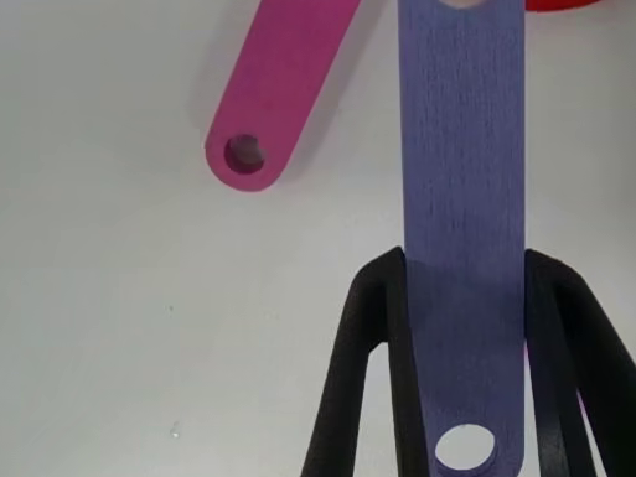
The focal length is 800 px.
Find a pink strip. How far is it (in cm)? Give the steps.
Pixel: (299, 19)
Endpoints: (261, 0), (344, 38)
Size in the image = sqrt((344 - 261)**2 + (38 - 0)**2) = 91 px
Real size ~ 1.8 cm
Distance from the camera = focal length * real size / size in the image = 800 * 1.8 / 91 = 15.8 cm
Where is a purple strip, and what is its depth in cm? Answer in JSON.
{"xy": [461, 181], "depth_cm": 11.6}
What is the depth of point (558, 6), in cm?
16.3
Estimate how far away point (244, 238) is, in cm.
18.9
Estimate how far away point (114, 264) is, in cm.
19.1
